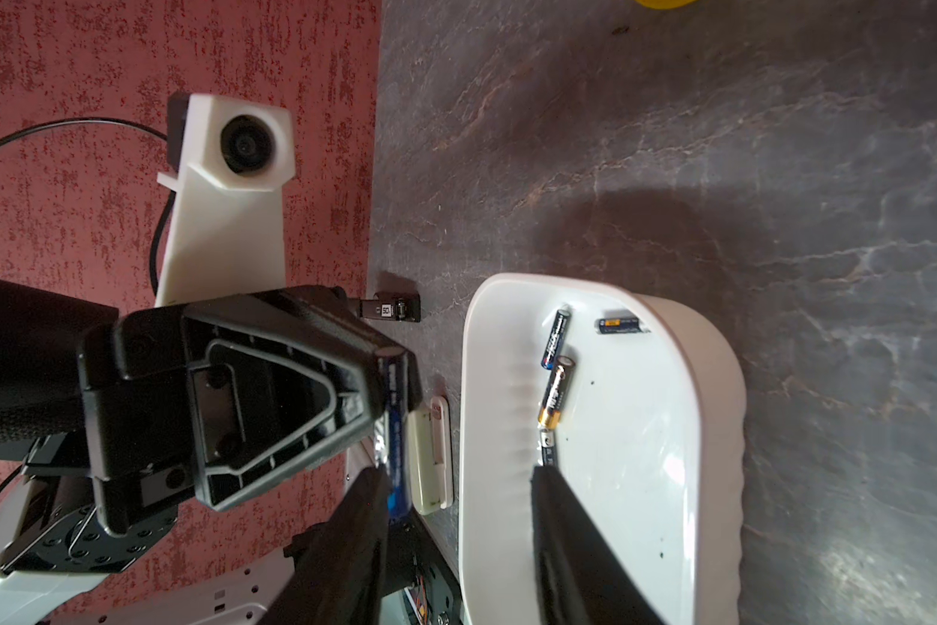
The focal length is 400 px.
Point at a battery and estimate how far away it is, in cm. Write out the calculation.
Pixel: (557, 336)
Endpoints: (546, 369), (565, 309)
Size in pixels = √((565 - 546)² + (369 - 309)²) = 63 px
Real size ≈ 4.4 cm
Distance = focal length · real size / size in pixels = 400 · 4.4 / 63 = 27.9 cm
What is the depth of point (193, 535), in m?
0.65
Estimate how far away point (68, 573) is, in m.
0.22
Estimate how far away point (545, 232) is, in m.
0.31
